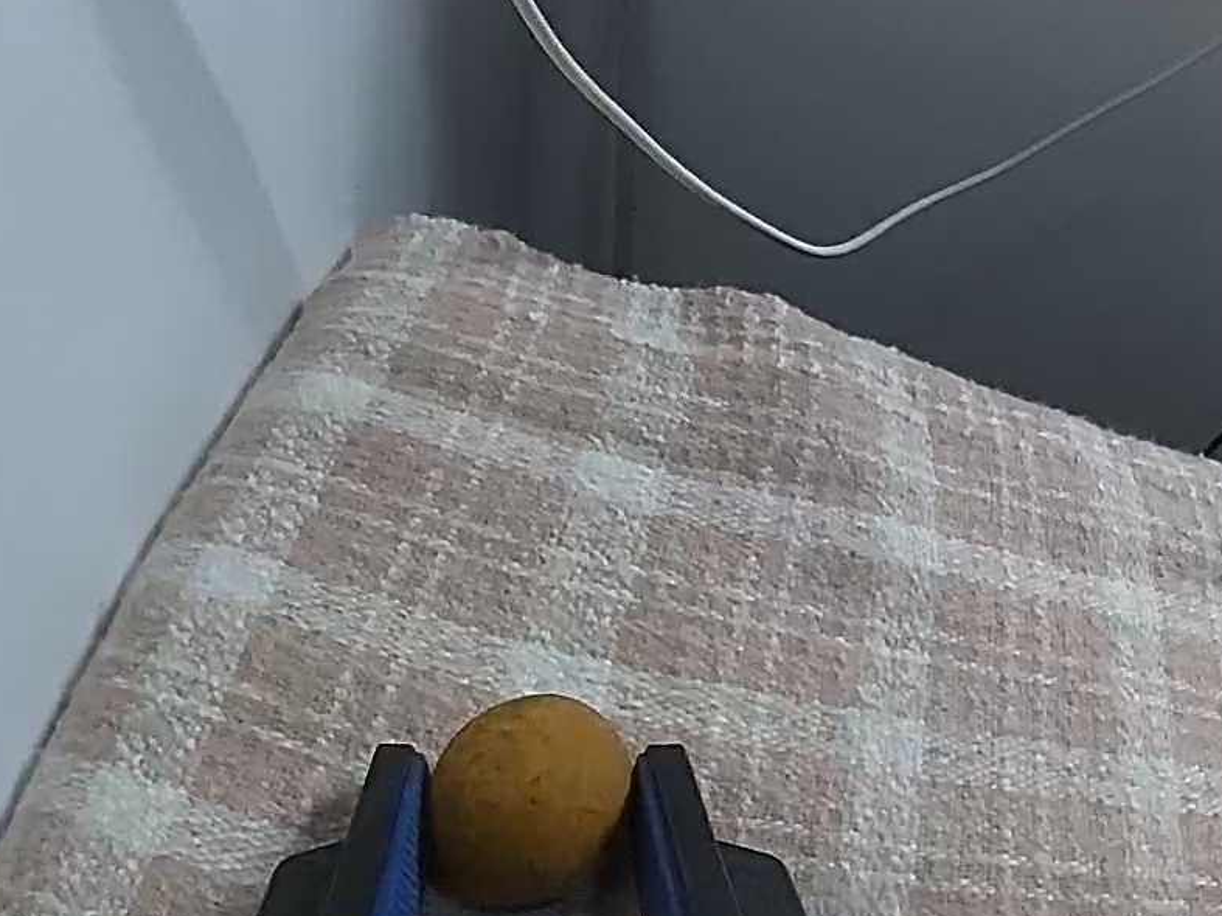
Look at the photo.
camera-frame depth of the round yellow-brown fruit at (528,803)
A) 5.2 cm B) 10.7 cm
B)

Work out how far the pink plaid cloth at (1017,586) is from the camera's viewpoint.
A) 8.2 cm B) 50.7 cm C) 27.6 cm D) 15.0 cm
D)

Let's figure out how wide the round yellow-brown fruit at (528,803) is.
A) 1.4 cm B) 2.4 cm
B)

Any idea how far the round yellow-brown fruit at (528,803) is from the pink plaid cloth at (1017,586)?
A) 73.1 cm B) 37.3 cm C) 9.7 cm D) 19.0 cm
C)

